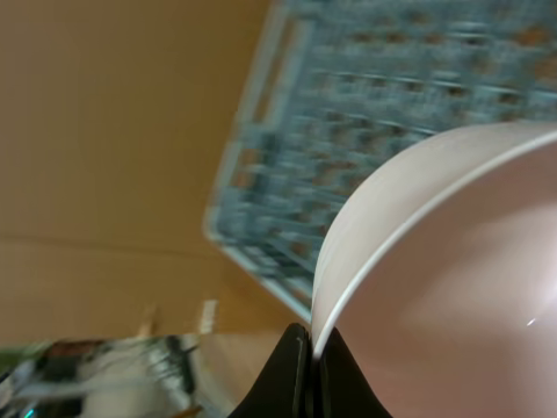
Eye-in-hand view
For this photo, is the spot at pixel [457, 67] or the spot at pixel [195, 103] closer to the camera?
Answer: the spot at pixel [457, 67]
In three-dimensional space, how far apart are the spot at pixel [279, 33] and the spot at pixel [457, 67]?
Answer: 245 millimeters
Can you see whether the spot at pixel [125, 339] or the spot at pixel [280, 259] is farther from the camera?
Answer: the spot at pixel [125, 339]
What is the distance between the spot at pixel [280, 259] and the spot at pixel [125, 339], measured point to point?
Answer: 302 millimeters
